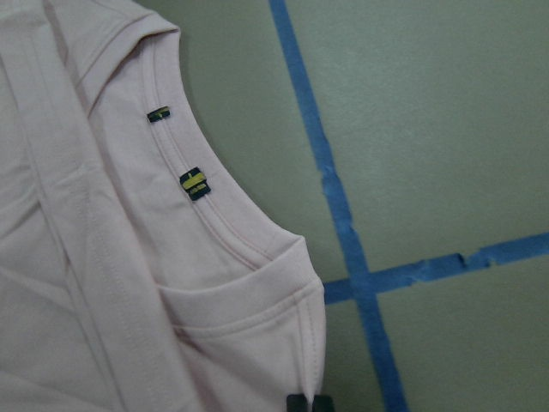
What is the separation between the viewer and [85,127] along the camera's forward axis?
22.1cm

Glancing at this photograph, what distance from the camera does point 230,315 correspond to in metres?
0.18

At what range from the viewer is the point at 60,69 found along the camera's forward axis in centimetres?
23.7

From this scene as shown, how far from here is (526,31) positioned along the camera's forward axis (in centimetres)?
23.1

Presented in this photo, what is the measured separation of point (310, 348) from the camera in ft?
0.55

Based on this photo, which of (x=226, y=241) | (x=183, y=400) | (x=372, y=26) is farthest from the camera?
(x=372, y=26)

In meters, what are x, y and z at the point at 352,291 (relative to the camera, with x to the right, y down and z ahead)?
(0.035, 0.040, 0.182)

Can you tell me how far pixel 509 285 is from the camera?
17.9 cm

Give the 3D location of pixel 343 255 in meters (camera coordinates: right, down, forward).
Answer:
(0.032, 0.024, 0.189)

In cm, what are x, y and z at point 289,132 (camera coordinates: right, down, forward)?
(0.8, -3.9, 21.5)

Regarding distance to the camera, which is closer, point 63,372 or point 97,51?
point 63,372

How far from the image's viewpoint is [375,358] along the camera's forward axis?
172 millimetres

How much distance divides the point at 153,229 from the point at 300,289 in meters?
0.08

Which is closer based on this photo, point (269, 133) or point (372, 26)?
point (269, 133)

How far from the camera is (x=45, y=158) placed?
8.48 inches

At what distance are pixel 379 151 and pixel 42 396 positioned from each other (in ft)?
0.64

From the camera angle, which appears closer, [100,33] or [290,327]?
[290,327]

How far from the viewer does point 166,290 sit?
0.18m

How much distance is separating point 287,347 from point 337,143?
105 mm

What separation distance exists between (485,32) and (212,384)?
241 mm

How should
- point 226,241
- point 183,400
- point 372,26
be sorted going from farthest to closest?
point 372,26 > point 226,241 > point 183,400

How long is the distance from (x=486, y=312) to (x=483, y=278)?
15mm

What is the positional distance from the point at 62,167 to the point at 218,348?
12.7 cm
